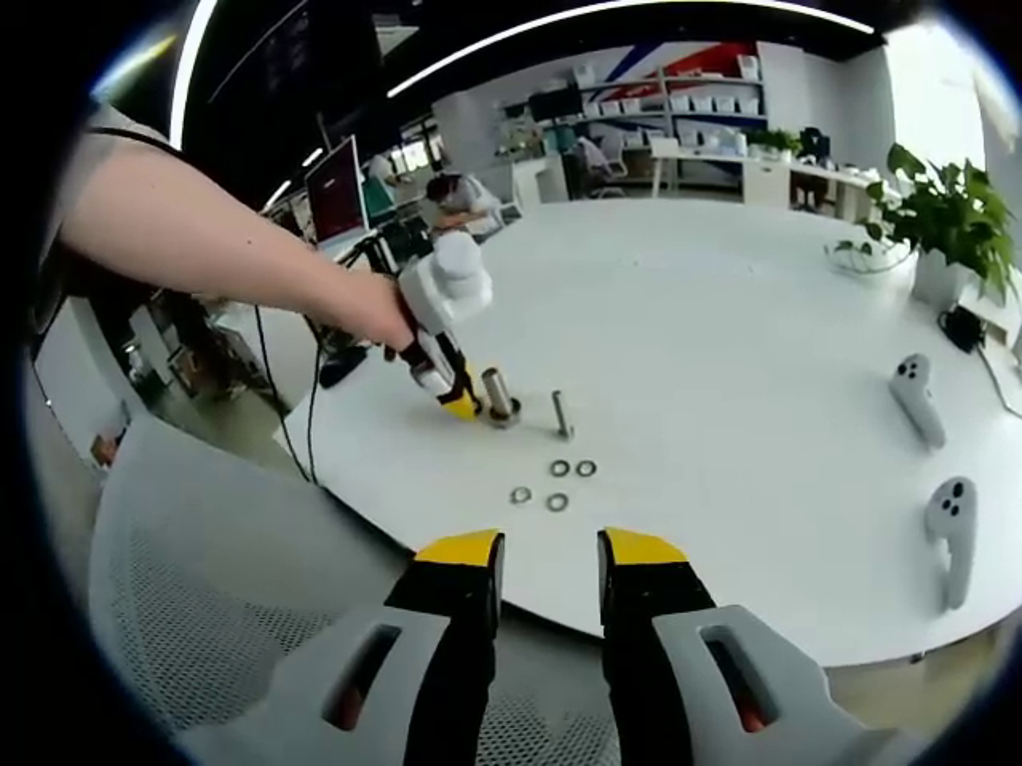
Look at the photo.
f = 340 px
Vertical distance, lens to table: 27 centimeters
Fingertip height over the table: 14 centimeters
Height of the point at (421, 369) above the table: 10 centimeters
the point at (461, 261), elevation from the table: 19 centimeters
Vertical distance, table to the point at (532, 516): 0 centimeters
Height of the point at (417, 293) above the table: 17 centimeters
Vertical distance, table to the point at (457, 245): 20 centimeters
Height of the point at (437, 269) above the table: 19 centimeters
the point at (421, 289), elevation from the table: 18 centimeters
